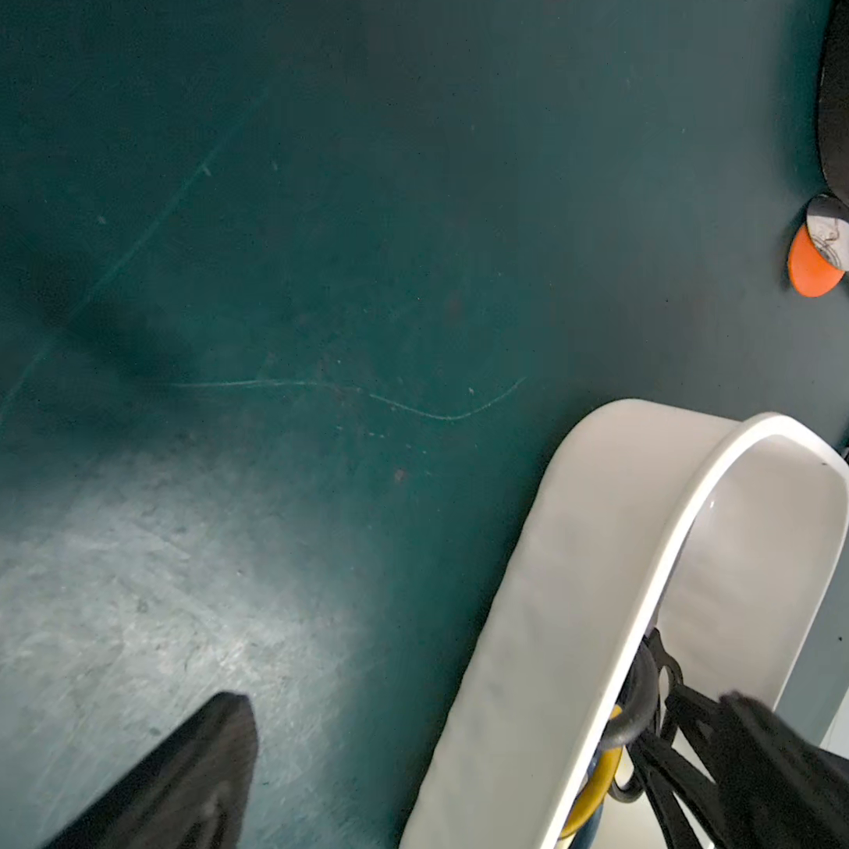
Along the approach axis, how far is the box at column 555, row 627 ahead of the jaws? A rough figure will do.
62 mm.
Identify whether the box at column 555, row 627 is left or right of the gripper in the image.
Right.
